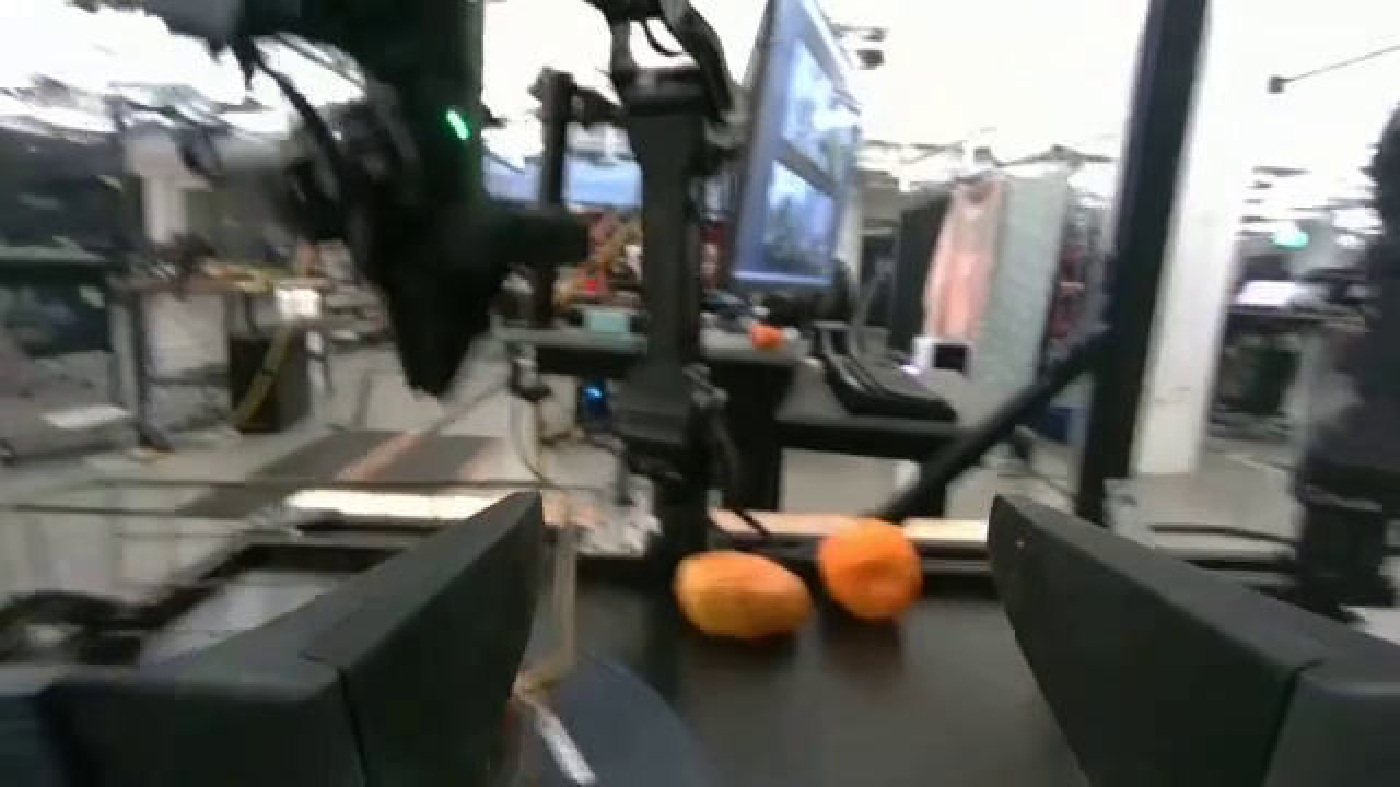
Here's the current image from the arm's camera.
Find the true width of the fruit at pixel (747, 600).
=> 6.0 cm.
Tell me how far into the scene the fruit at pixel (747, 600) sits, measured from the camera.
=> 49.8 cm.
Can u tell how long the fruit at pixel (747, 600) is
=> 9.5 cm.
